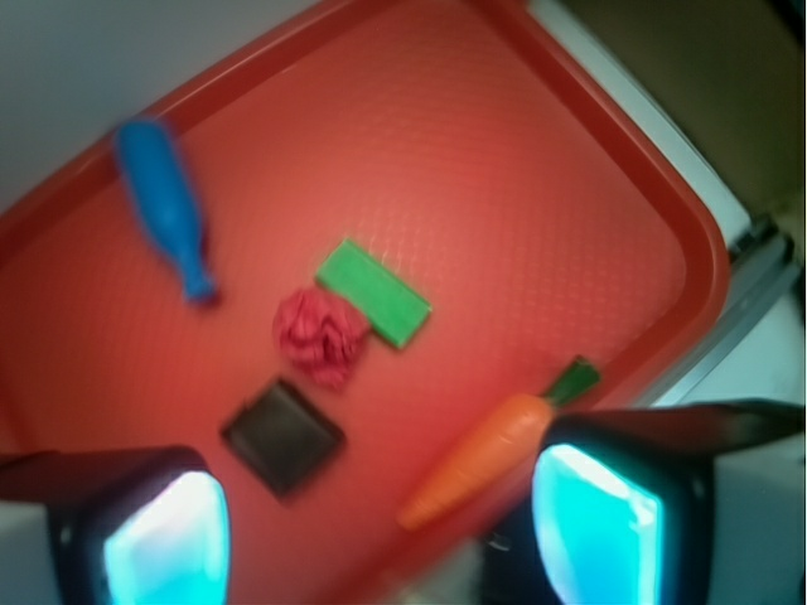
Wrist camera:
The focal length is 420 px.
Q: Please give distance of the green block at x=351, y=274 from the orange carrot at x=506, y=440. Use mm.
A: 115mm
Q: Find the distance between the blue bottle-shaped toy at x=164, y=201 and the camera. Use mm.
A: 219mm
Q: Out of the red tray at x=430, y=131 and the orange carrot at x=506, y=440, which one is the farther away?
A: The red tray
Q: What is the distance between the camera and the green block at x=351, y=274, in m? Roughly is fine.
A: 0.22m
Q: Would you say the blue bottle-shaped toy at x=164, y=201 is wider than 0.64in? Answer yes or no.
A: Yes
